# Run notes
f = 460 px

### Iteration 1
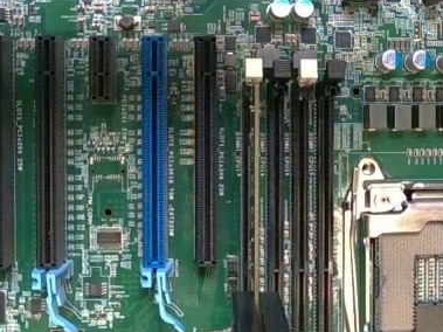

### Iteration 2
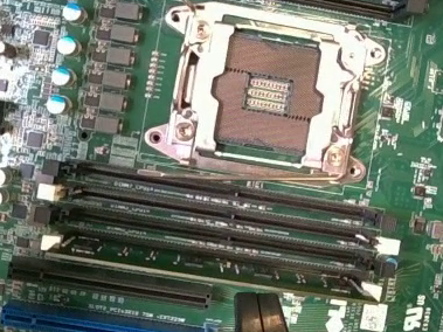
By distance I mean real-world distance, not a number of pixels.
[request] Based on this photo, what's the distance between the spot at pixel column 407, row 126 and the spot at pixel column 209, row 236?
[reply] 0.106 m
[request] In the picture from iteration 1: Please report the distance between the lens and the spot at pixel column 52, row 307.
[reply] 0.175 m
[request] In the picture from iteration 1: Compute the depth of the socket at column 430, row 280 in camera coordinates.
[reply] 0.198 m
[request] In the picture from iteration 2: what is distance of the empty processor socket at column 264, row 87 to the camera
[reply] 0.213 m
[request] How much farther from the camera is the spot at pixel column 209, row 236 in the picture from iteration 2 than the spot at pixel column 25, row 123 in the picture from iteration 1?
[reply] 0.028 m
